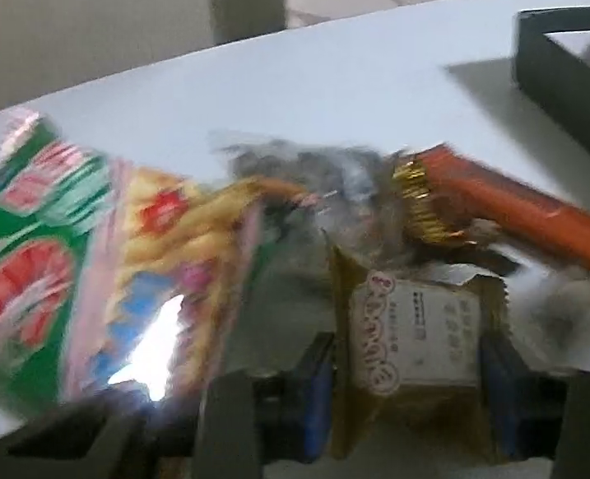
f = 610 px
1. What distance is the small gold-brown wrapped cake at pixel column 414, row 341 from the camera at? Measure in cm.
13.6 cm
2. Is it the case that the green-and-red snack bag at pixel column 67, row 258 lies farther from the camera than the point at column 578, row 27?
No
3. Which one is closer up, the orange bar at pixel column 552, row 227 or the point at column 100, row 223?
The point at column 100, row 223
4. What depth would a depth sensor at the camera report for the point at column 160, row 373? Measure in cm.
14.7 cm
